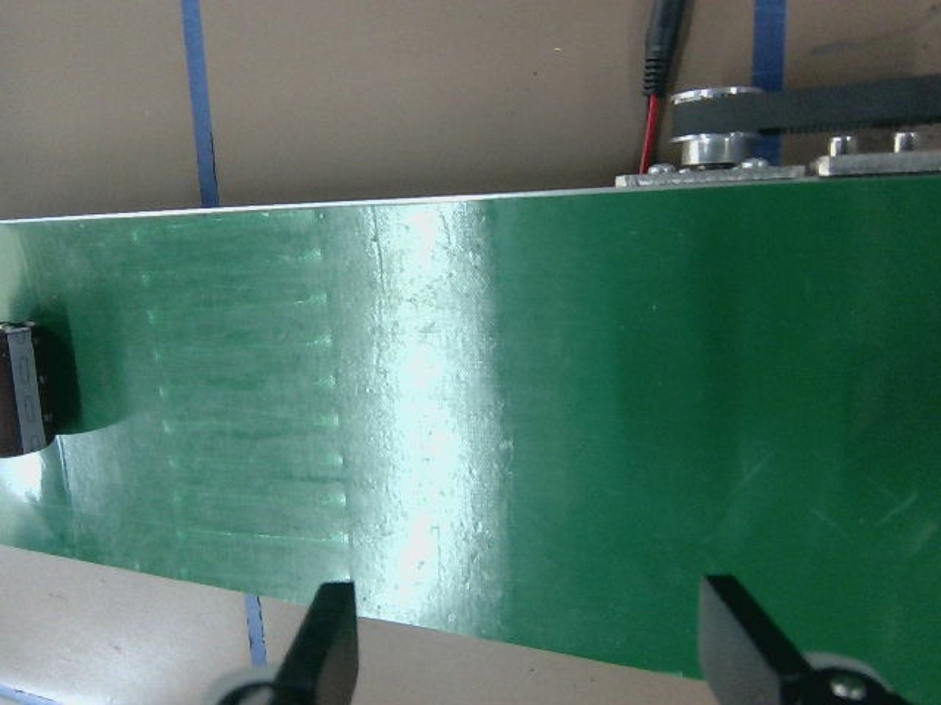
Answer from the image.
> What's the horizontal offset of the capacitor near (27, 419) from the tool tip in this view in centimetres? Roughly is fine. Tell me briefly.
The arm's lateral step to align the jaws with the capacitor near (27, 419) is 20cm left.
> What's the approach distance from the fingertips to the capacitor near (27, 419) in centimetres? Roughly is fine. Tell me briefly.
Depth-wise, along the approach, the capacitor near (27, 419) lies in front of the fingers by 12cm.
